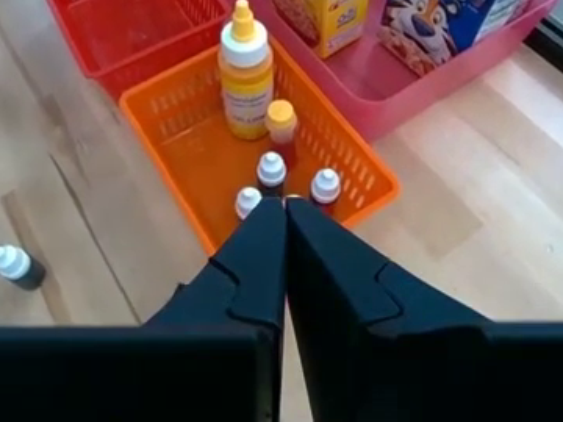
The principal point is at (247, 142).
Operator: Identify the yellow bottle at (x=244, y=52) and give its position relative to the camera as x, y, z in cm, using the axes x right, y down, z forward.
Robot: (0.1, -5.0, 29.3)
